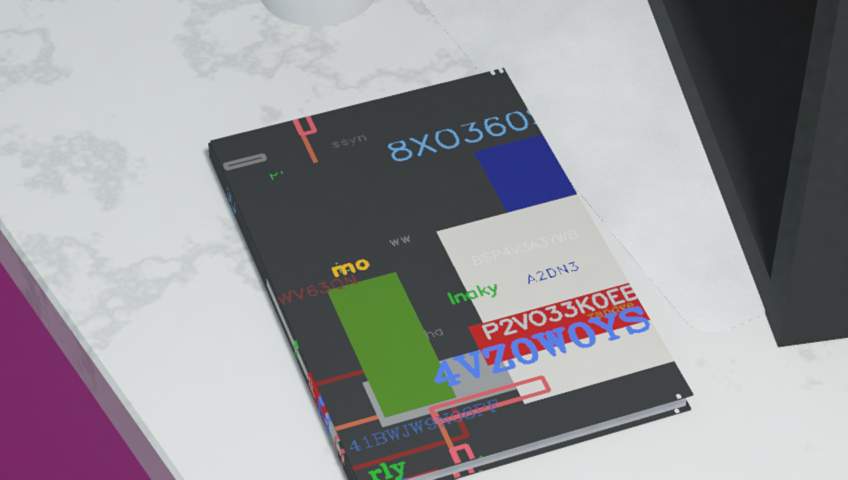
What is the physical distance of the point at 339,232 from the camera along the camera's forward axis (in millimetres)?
855

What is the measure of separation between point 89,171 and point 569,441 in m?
0.229

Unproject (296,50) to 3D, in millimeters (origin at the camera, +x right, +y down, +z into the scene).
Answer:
(-53, -79, 940)

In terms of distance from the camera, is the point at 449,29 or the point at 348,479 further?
the point at 449,29

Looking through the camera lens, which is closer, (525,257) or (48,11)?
(525,257)

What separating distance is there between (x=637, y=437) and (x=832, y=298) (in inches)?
3.46

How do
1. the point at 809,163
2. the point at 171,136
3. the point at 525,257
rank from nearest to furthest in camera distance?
1. the point at 809,163
2. the point at 525,257
3. the point at 171,136

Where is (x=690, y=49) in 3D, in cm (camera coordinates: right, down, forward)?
(10.8, -7.7, 91.5)

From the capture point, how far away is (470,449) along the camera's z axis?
0.783 metres

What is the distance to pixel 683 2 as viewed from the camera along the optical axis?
0.935 m

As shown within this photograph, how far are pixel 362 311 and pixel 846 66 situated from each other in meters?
0.205

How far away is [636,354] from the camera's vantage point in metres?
0.813

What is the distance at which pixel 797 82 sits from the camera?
90.1 centimetres

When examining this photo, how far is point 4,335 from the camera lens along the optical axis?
1738mm

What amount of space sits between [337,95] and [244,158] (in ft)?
0.193

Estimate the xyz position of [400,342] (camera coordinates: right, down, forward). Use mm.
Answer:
(-9, 37, 817)

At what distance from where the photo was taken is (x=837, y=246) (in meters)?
0.792

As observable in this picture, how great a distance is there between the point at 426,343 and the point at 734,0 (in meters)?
0.222

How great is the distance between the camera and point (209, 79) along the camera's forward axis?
927 mm

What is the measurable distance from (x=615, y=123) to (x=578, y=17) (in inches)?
2.60

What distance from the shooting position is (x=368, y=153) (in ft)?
2.900

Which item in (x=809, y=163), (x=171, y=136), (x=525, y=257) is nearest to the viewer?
(x=809, y=163)
